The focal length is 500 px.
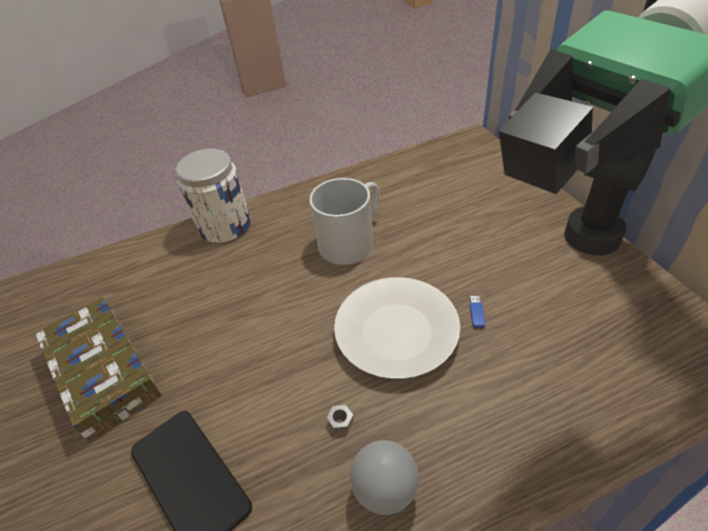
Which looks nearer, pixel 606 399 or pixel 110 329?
pixel 606 399

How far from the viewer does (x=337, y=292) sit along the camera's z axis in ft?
2.289

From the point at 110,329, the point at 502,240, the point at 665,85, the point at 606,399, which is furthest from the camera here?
the point at 502,240

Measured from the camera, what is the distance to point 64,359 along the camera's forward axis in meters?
0.605

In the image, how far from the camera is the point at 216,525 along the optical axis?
1.605 feet

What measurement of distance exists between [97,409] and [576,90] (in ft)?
1.866

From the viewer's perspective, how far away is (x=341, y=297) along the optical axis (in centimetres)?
69.0

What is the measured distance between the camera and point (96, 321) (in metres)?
0.643

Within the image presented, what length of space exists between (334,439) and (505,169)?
34.8 cm

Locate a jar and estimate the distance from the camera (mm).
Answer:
(213,195), 718 mm

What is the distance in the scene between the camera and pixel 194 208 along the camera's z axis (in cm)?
73.7

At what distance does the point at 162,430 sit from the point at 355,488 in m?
0.241

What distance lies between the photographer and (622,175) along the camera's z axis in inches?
24.05

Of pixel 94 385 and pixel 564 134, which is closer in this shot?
pixel 564 134

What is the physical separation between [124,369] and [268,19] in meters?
2.387

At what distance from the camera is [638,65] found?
32.8cm

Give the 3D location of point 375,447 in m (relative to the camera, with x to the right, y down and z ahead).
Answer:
(0.021, 0.175, 0.477)

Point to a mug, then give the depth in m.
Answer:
[343,230], 0.685 m

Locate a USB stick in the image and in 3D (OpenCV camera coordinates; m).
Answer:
[476, 312], at (0.159, 0.061, 0.645)

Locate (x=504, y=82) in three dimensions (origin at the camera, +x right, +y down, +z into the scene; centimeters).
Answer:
(26.7, -32.5, 88.5)

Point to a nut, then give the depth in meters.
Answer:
(343,425), 0.545 meters
